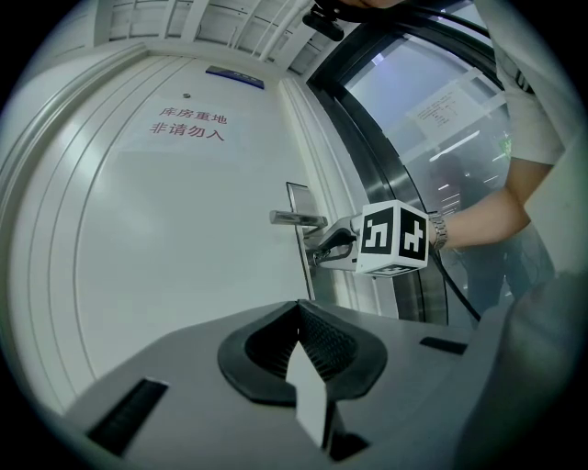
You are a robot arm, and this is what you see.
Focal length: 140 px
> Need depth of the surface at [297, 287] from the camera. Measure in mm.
Approximately 274mm.
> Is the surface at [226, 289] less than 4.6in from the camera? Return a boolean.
False
